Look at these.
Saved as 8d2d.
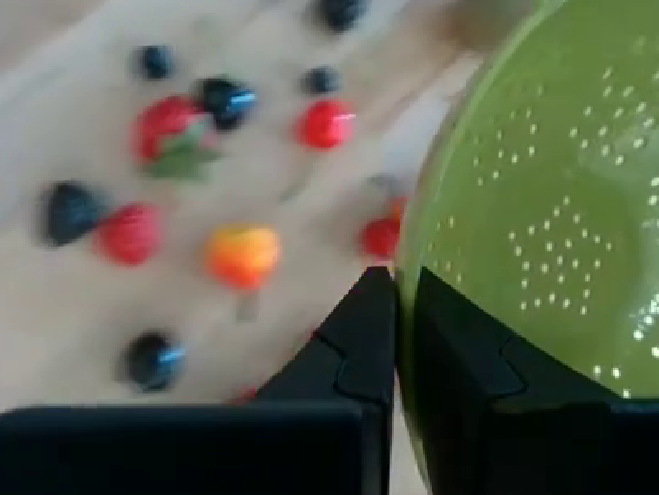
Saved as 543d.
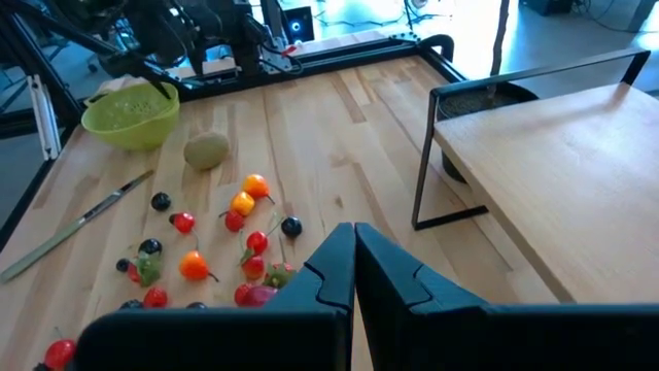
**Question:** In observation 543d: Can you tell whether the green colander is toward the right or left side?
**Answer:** left

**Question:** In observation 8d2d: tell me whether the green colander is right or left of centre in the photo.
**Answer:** right

